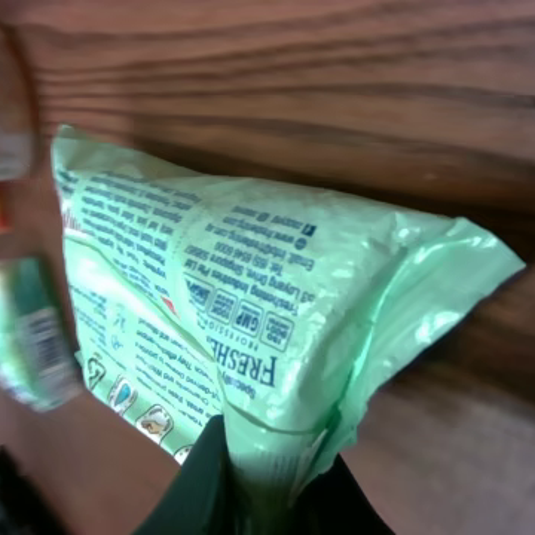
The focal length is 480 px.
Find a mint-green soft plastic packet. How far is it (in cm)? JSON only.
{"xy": [265, 290], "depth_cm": 7.6}
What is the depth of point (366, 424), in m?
0.12
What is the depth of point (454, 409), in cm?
10.0
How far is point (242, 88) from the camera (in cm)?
11.6
